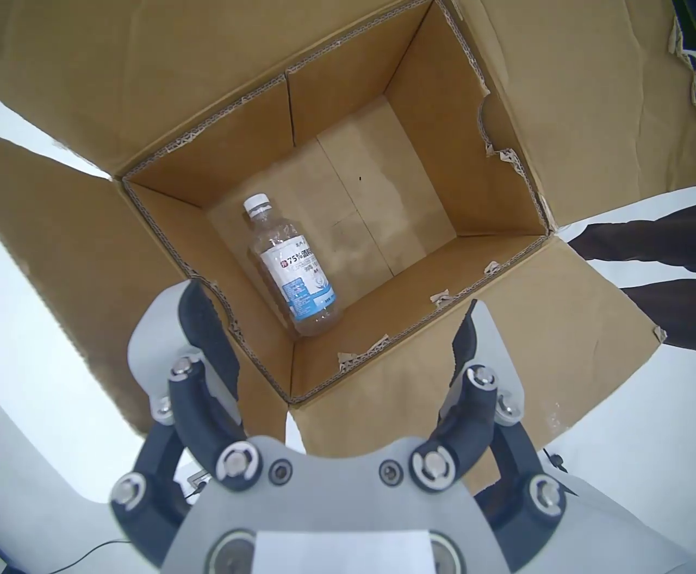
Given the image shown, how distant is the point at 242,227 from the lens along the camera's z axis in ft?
1.126

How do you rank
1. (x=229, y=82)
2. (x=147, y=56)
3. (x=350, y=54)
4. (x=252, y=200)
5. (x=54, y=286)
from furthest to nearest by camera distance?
1. (x=252, y=200)
2. (x=350, y=54)
3. (x=229, y=82)
4. (x=147, y=56)
5. (x=54, y=286)

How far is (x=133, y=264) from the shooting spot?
0.502ft

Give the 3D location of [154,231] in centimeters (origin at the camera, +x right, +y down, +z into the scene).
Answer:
(-14.1, -4.5, 19.3)

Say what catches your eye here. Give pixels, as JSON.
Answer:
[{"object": "clear plastic bottle", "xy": [294, 265]}]

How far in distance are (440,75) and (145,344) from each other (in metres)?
0.323

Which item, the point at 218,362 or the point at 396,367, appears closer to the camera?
the point at 218,362

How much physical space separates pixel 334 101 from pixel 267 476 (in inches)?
13.17

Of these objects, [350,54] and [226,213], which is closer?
[350,54]

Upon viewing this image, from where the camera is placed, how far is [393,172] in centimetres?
35.9

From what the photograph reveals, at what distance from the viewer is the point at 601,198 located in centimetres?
20.8

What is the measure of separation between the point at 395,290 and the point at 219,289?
205mm

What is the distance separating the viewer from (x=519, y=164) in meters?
0.227

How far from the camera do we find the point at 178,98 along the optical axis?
0.165 meters

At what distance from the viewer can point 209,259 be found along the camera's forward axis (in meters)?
0.255

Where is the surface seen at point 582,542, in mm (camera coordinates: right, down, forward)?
(282, 292, 255)

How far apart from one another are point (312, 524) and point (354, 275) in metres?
0.335

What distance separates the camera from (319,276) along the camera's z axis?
1.054 ft
